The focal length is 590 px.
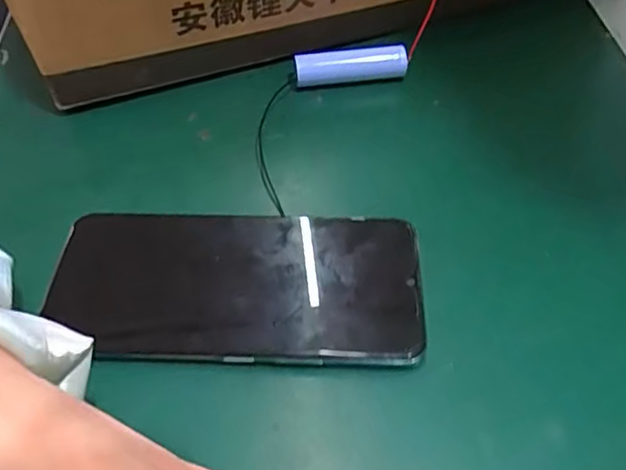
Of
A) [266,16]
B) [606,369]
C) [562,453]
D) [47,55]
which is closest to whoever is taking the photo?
[562,453]

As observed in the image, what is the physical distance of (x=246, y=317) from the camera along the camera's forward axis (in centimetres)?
24.5

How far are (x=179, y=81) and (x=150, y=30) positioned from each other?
1.66 inches

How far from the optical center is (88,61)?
31.1cm

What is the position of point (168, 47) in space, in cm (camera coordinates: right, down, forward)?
(-7.9, -10.3, 32.4)

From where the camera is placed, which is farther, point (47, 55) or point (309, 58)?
point (309, 58)

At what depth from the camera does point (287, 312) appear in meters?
0.25

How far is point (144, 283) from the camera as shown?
0.832 feet

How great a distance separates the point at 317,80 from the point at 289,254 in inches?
5.17

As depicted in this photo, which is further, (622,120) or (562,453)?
(622,120)

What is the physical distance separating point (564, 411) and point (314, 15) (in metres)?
0.25

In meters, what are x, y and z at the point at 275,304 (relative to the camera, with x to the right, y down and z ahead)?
(-0.016, 0.029, 0.249)

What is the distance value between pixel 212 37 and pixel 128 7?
5.3 cm

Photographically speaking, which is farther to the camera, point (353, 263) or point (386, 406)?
point (353, 263)

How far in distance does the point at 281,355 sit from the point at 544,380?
108 mm

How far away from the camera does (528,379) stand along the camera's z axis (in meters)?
0.24

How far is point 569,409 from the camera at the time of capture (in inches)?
9.12

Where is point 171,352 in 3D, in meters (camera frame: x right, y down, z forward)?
(-0.057, 0.047, 0.235)

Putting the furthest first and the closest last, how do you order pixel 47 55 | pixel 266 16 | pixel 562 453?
pixel 266 16, pixel 47 55, pixel 562 453

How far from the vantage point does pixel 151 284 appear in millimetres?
253

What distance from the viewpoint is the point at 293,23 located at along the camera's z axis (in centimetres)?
34.6

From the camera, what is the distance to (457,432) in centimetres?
22.1

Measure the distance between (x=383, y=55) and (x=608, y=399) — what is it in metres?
0.22
